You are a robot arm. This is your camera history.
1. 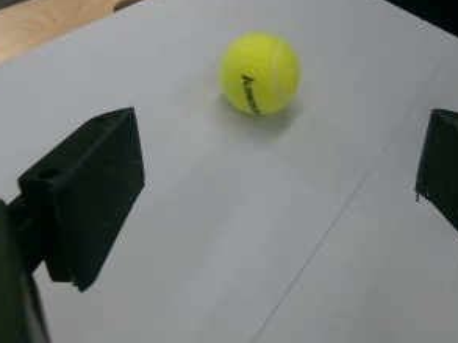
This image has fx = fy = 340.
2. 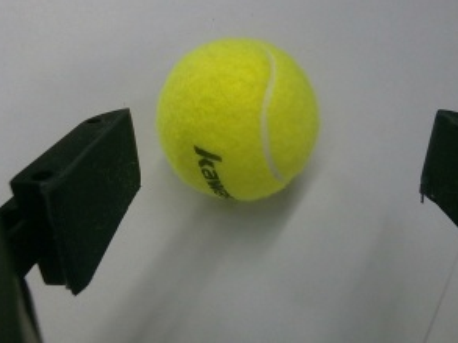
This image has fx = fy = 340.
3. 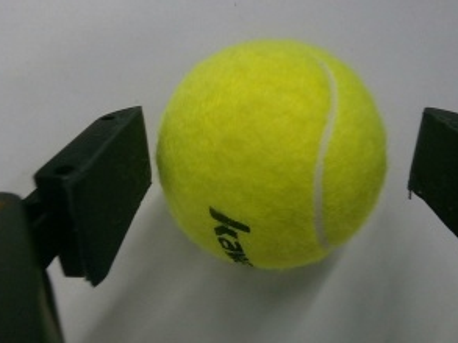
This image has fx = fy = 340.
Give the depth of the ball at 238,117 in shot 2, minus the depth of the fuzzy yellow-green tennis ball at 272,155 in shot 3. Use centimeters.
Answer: 4 centimeters
